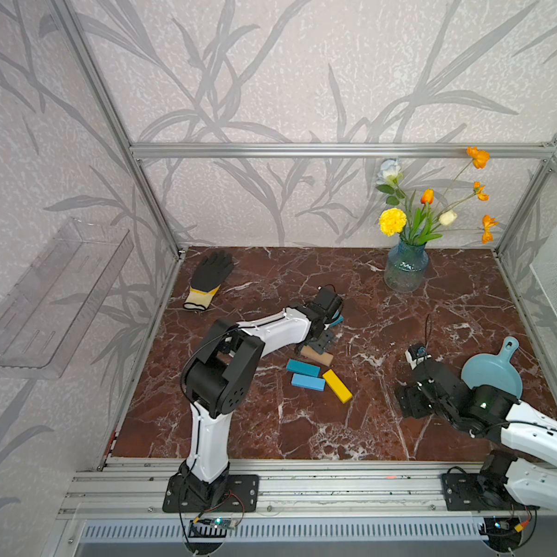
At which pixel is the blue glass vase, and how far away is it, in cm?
(405, 268), 102.7 cm
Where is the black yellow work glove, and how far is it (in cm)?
(212, 271), 115.8 cm
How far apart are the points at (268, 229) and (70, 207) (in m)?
0.58
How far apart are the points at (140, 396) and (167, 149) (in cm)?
67.5
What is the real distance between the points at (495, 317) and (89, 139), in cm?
121.5
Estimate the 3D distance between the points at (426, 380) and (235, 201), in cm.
81.7
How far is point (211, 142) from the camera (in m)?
0.96
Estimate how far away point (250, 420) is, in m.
0.86
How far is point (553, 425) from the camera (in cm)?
51.0
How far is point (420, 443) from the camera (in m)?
0.82
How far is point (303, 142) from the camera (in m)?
0.97
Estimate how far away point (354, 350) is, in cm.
97.9
